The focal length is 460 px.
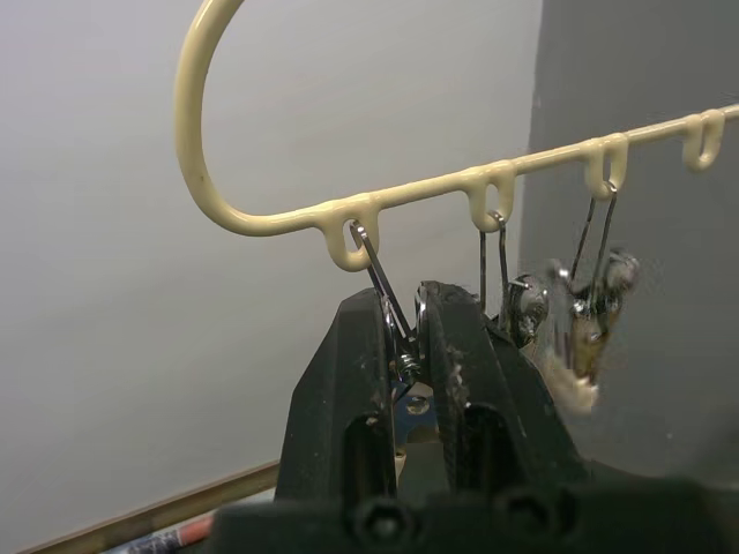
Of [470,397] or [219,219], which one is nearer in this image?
[470,397]

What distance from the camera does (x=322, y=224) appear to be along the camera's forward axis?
115 mm

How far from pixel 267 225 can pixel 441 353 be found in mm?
59

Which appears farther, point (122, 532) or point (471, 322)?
point (122, 532)

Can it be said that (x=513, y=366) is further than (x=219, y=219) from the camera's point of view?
No

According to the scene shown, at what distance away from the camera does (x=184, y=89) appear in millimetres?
90

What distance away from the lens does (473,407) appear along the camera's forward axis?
0.065 m

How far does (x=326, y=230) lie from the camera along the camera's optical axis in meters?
0.116

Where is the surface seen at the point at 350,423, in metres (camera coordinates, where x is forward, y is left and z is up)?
(0.064, 0.003, -0.021)

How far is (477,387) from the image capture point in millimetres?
68

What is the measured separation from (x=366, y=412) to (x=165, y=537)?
1.034 m

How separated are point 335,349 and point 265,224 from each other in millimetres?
49

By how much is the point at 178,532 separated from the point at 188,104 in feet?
3.353

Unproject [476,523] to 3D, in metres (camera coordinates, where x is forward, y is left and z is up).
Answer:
(0.047, -0.011, -0.026)

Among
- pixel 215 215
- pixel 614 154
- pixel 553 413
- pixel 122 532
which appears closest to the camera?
pixel 553 413

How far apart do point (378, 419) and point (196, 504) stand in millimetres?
1040

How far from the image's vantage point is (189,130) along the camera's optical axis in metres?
0.093

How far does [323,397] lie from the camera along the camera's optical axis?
68mm

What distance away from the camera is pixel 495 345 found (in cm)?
7.8

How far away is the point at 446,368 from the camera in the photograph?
0.073m

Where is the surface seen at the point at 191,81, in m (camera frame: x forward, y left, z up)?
(0.089, 0.036, 0.038)

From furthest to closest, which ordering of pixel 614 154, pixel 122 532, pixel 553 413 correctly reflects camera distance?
pixel 122 532 → pixel 614 154 → pixel 553 413

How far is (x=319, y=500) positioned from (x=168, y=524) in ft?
3.490
